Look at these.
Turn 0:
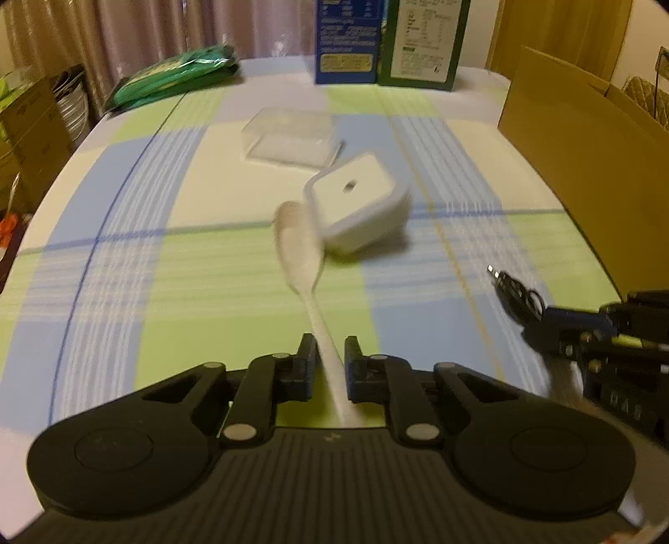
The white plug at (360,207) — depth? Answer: 188mm
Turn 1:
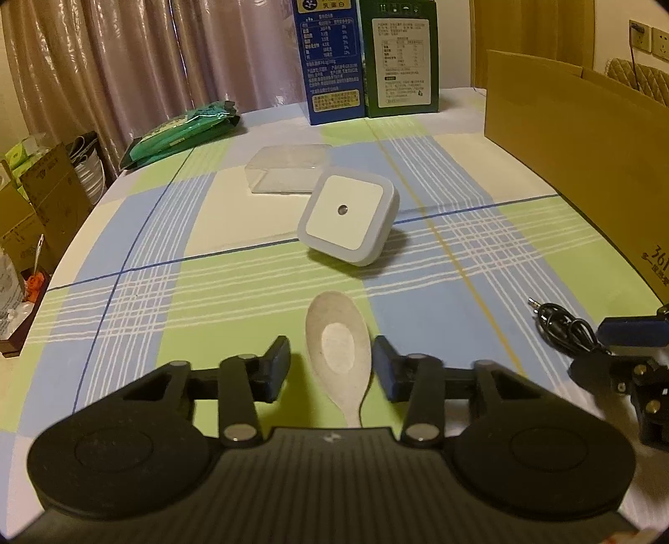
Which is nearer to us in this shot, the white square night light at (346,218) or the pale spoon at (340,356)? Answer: The pale spoon
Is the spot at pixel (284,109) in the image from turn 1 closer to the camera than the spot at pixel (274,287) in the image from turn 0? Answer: No
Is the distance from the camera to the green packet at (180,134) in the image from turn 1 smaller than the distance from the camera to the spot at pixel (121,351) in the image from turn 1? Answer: No
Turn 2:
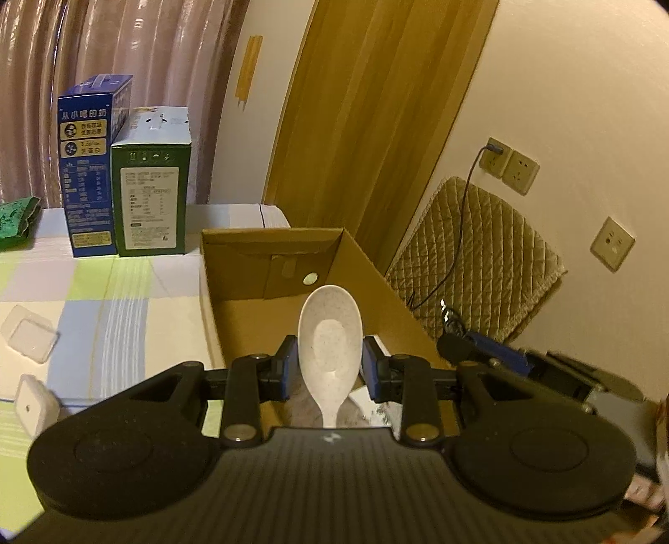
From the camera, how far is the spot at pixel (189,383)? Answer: 80mm
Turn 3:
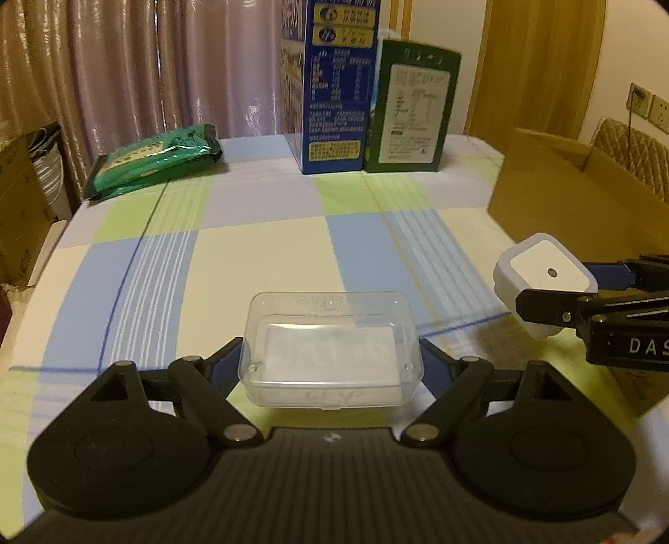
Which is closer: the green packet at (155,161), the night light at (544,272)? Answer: The night light
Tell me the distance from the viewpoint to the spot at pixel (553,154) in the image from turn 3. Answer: 252mm
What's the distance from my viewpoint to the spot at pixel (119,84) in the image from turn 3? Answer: 902mm
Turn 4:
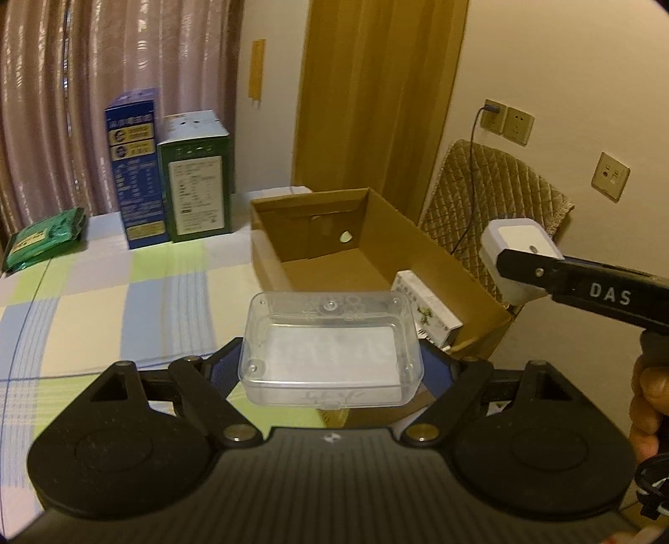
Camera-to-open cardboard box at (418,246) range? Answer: 440mm
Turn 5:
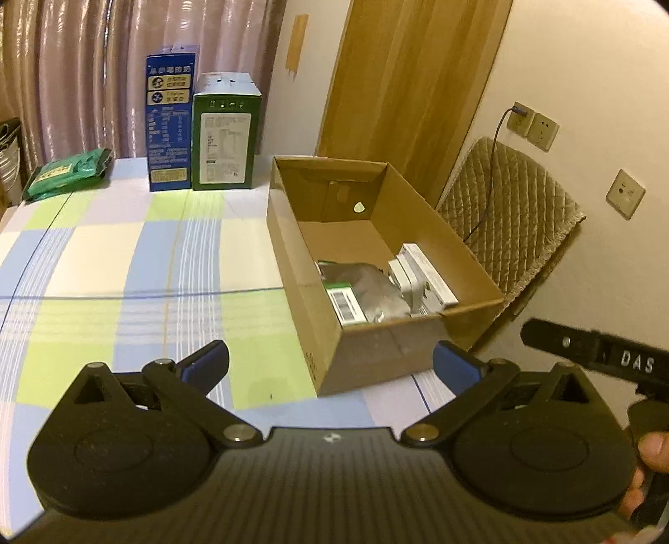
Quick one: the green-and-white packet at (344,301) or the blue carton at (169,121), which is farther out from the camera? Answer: The blue carton
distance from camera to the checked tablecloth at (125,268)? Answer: 395mm
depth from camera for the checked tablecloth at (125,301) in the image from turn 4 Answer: 418mm
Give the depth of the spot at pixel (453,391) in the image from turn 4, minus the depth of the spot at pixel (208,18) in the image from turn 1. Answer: -833mm
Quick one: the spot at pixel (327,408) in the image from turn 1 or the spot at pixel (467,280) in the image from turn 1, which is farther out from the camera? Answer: The spot at pixel (467,280) in the image from turn 1
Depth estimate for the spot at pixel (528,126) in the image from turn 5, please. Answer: 680mm
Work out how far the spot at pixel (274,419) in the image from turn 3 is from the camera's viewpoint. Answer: 180mm
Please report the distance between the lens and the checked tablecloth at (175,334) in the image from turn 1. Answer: 192mm
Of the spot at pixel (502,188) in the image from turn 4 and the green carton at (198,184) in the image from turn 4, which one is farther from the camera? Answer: The spot at pixel (502,188) in the image from turn 4
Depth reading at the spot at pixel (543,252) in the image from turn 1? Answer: 207mm
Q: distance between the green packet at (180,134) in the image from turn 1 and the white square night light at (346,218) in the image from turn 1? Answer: 388mm
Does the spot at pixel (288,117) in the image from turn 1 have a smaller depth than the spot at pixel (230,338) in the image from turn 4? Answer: No
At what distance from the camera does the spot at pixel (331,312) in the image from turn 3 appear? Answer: 144mm
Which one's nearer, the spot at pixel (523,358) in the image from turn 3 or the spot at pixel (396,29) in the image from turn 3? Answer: The spot at pixel (523,358) in the image from turn 3
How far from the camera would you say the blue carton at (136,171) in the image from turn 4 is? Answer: 439mm
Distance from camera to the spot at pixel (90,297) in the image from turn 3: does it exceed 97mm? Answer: Yes
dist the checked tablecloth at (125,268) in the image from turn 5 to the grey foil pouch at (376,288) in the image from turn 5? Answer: 367mm
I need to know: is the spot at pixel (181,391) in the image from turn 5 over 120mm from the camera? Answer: No
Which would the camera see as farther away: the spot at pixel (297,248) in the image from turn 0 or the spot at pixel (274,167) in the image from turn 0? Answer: The spot at pixel (274,167) in the image from turn 0
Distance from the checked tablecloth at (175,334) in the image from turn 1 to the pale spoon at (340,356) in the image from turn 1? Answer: 117mm
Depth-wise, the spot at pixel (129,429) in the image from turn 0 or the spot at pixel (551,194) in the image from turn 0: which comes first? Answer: The spot at pixel (129,429) in the image from turn 0
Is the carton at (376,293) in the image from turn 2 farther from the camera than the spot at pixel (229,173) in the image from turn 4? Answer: No
